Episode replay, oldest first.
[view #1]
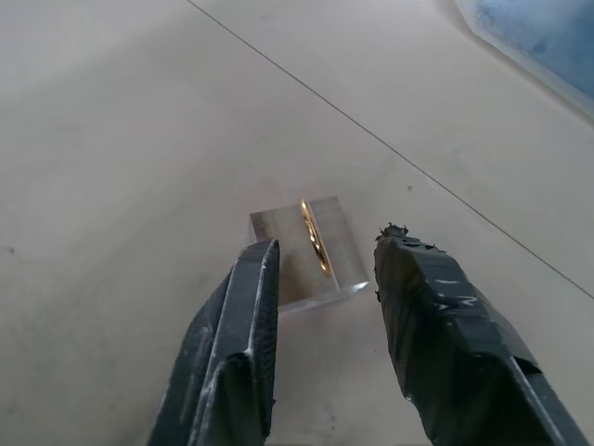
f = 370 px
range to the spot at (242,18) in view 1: 187 mm.
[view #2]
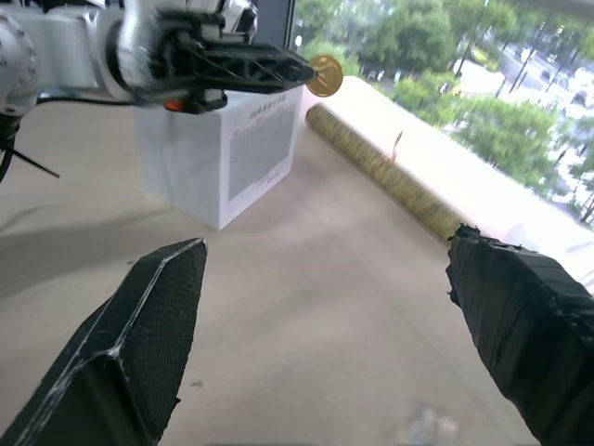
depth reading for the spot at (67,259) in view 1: 110 mm.
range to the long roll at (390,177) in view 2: 501 mm.
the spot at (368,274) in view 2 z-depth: 390 mm.
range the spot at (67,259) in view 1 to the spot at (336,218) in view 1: 87 mm.
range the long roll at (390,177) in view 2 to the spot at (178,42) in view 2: 352 mm.
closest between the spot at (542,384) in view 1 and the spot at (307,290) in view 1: The spot at (542,384) in view 1.
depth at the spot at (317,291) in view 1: 107 mm.
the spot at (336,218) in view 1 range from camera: 131 mm.
